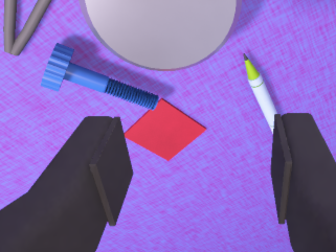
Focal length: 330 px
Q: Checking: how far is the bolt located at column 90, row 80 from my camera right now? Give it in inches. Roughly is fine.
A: ~9 inches.
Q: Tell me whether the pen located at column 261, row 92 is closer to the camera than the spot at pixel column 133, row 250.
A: Yep.
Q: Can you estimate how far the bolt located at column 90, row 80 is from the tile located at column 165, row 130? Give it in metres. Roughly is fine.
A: ~0.08 metres.
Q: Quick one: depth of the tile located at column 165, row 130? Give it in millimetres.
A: ~273 millimetres.
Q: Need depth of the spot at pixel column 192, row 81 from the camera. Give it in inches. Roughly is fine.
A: ~10 inches.
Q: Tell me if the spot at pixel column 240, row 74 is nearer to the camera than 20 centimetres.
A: Nope.
